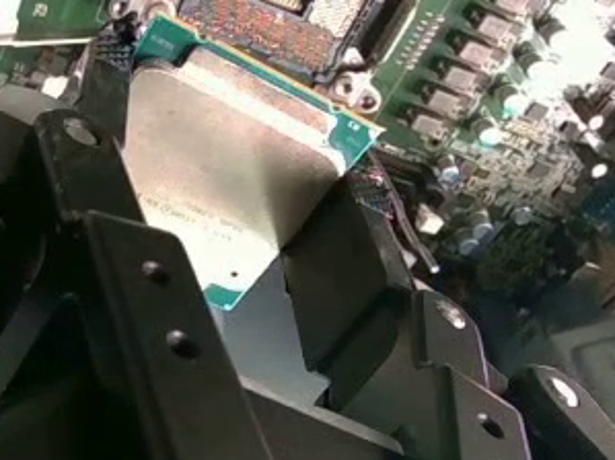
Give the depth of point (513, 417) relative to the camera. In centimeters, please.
10.6 cm
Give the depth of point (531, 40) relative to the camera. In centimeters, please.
29.2 cm
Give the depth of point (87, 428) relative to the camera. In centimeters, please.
7.5 cm
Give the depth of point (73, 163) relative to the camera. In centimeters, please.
10.5 cm
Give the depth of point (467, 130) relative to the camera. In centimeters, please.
31.2 cm
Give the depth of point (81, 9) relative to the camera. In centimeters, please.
26.4 cm
